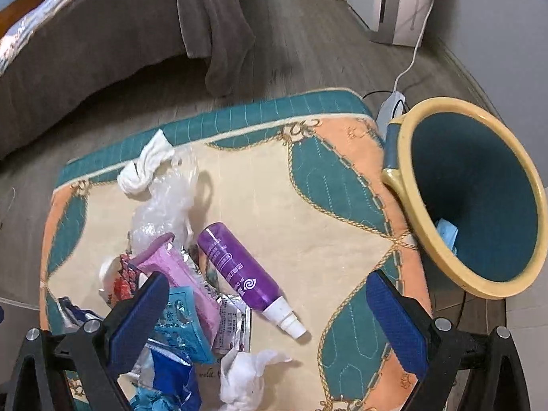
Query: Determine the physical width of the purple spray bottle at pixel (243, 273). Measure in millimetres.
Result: Side to side, the width of the purple spray bottle at pixel (243, 273) is about 30 millimetres.
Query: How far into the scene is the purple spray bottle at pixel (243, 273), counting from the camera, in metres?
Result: From the viewpoint of this photo, the purple spray bottle at pixel (243, 273) is 0.199 metres away.
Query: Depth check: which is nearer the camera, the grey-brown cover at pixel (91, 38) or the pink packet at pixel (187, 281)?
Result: When the grey-brown cover at pixel (91, 38) and the pink packet at pixel (187, 281) are compared by distance to the camera, the closer is the pink packet.
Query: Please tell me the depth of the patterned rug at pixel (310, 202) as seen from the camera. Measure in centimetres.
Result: The z-distance from the camera to the patterned rug at pixel (310, 202) is 24.1 centimetres.
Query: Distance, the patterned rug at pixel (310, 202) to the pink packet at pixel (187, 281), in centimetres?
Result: The pink packet at pixel (187, 281) lies at a distance from the patterned rug at pixel (310, 202) of about 13.8 centimetres.
